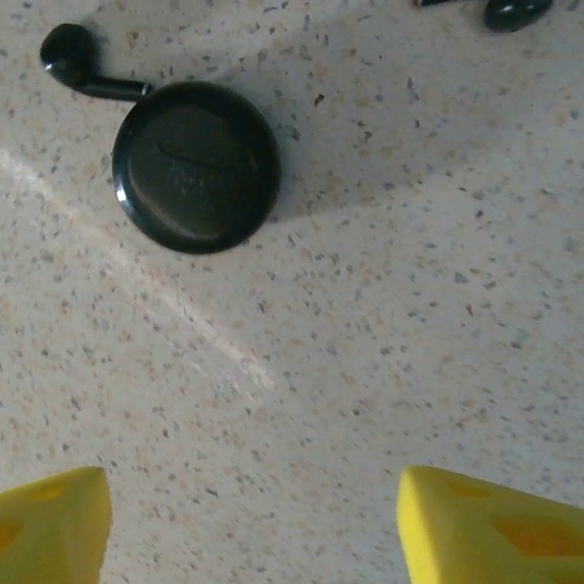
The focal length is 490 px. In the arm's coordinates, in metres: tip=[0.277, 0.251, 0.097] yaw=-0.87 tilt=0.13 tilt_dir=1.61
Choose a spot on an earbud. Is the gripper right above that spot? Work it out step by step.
Earbud: at (69, 47)
Going straight down, the gripper lands at: (277, 316)
Error right in the image ≈ -0.060 m
Error up in the image ≈ 0.084 m
Image right, in the arm's axes = (cos(yaw), sin(yaw)) = (cos(-0.87), sin(-0.87)) = (0.645, -0.764)
Image up, in the arm's axes = (-sin(yaw), cos(yaw)) = (0.764, 0.645)
Move = error right × image right + error up × image up = -0.060 × (0.645, -0.764) + 0.084 × (0.764, 0.645) = (0.025, 0.100) m
Target = tip + move = (0.277, 0.251) + (0.025, 0.100) = (0.302, 0.351) m
Distance to move = √(0.025² + 0.100²) = 0.103 m
Lined up (within 0.02 m)? 0.103 ≥ 0.02, so no
